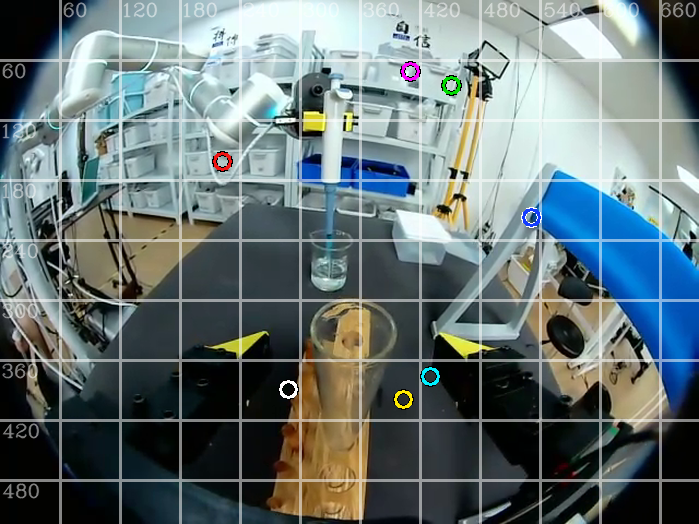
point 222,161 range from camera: 166.9 centimetres
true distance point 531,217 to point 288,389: 33.1 centimetres
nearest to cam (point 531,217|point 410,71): Point 531,217
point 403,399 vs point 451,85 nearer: Point 403,399
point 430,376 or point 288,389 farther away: Point 430,376
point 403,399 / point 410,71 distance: 184.7 centimetres
